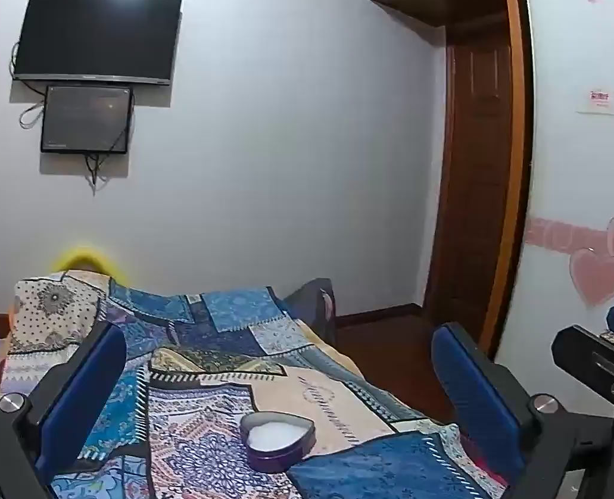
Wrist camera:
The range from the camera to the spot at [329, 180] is 197.0 centimetres.
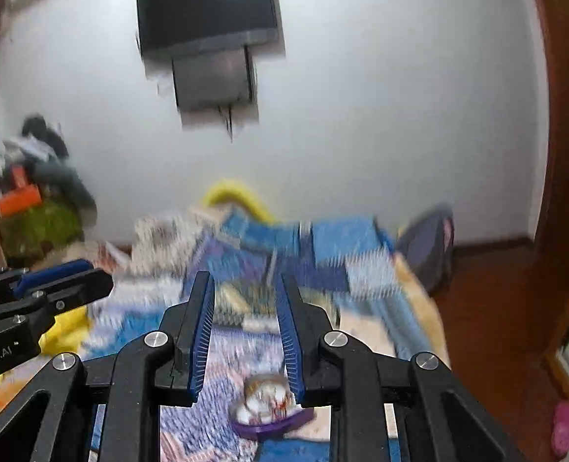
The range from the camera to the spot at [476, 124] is 143.1 centimetres.
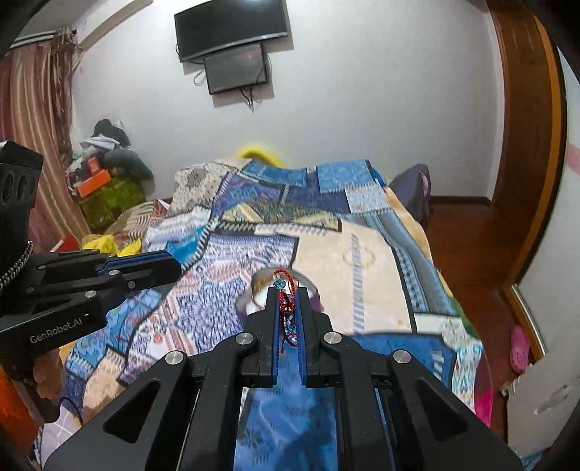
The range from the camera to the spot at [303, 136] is 138.1 centimetres.
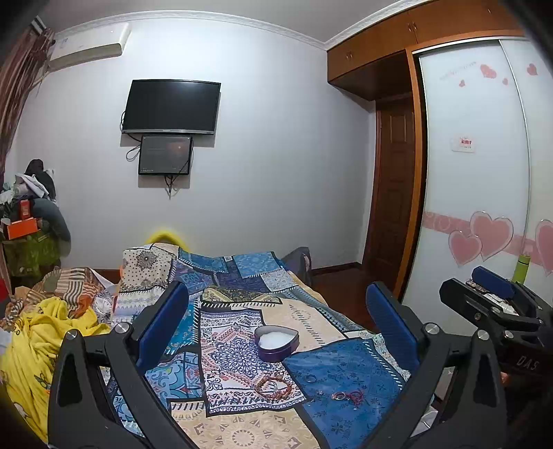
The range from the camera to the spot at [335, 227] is 218.7 centimetres.
